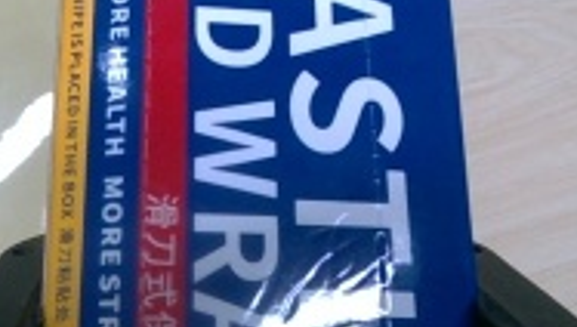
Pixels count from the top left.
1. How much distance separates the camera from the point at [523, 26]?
roughly 17.8 inches
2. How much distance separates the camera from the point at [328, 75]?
roughly 3.8 inches
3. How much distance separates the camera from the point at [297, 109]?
roughly 3.7 inches
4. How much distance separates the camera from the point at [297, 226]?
roughly 3.5 inches
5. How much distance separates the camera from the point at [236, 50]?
roughly 3.8 inches
